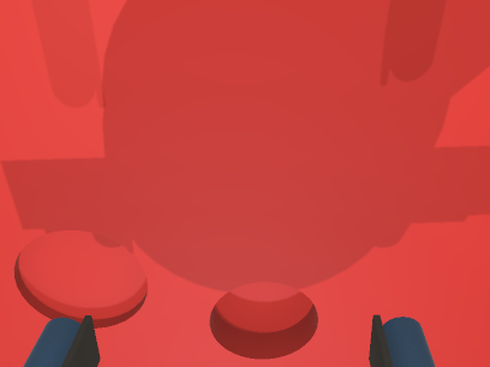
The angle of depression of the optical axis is 58°.
